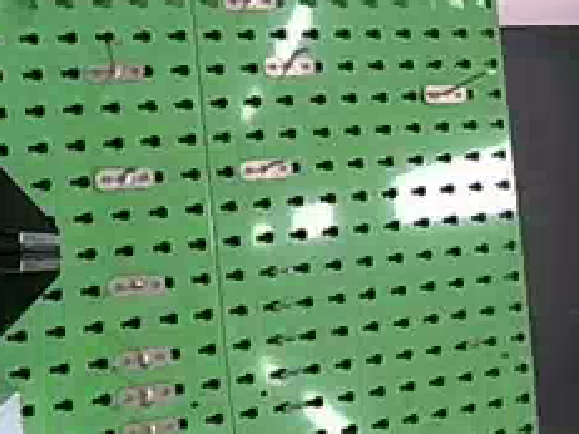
The spot at [146, 139] — depth? Measure in centimeters.
Answer: Around 77.3 centimeters.
Along the viewing direction, how far away is the spot at [73, 342]? Measure in centimeters.
Answer: Around 70.9 centimeters.
What's the z-distance of the spot at [394, 282] from the camera? Measure in centimeters.
Answer: Around 82.7 centimeters.
